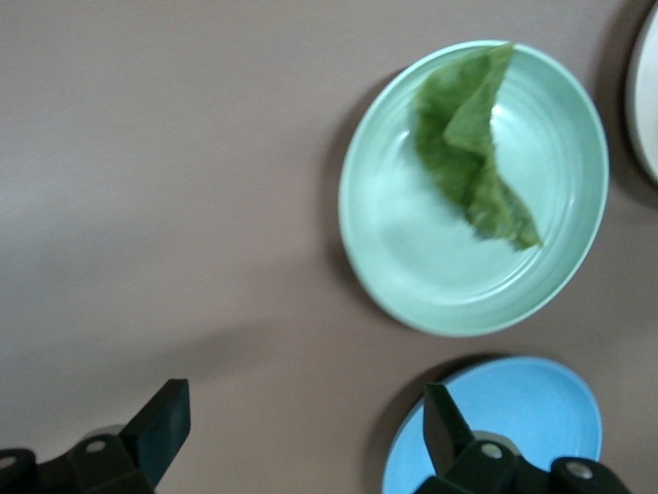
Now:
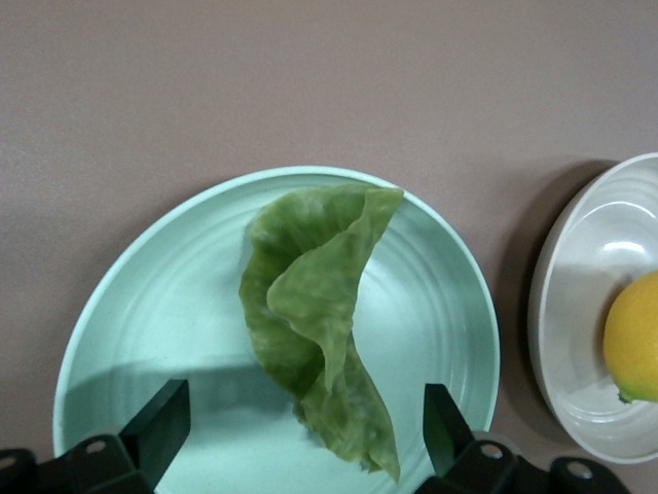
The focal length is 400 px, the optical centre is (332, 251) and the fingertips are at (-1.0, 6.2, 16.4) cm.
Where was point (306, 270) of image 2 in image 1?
[461, 117]
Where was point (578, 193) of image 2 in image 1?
out of view
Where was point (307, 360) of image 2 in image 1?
[467, 181]
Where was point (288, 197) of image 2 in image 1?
[431, 75]
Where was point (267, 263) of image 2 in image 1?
[428, 125]
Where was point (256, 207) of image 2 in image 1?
[411, 89]
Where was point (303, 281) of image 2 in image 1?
[461, 125]
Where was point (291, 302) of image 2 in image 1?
[459, 137]
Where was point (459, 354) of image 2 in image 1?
[572, 156]
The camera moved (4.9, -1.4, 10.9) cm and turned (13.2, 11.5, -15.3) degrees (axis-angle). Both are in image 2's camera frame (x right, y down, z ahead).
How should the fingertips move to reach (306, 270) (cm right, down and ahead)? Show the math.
In image 1: (461, 117)
Lens distortion: small
With the camera's turn undone = (461, 117) rotated by (-13.2, -11.5, 15.3) degrees = (390, 242)
Parallax in x = 390 − 306 = 84 px
Pixels from centre = 390 − 332 = 58 px
Depth = (focal length × move right − pixels from centre × move ahead) / parallax = (400 × 4.9 − 58 × 10.9) / 84 = (1960 − 632.2) / 84 = 1327.8 / 84 = 15.8 cm
Right of the camera = (x − centre x) × depth / focal length = (306 − 332) × 15.8 / 400 = -1.0 cm
Down from the camera = (y − centre y) × depth / focal length = (270 − 251) × 15.8 / 400 = 0.8 cm
Offset = (right, down, depth) − fingertips = (-1.0, 0.8, 15.8) − (-1.0, 6.2, 16.4) = (0.0, -5.4, -0.6) cm
If I closed now, would that point be between the fingertips? no
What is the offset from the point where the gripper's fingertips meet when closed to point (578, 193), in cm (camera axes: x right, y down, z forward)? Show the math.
In image 1: out of view, so can't triangulate
Estimated depth ≈ 23.5 cm
Right of the camera = (x − centre x) × depth / focal length = (578 − 332) × 23.5 / 400 = 14.5 cm
Down from the camera = (y − centre y) × depth / focal length = (193 − 251) × 23.5 / 400 = -3.4 cm
Offset = (right, down, depth) − fingertips = (14.5, -3.4, 23.5) − (-1.0, 6.2, 16.4) = (15.5, -9.6, 7.1) cm
If I closed now, would that point be between the fingertips? no
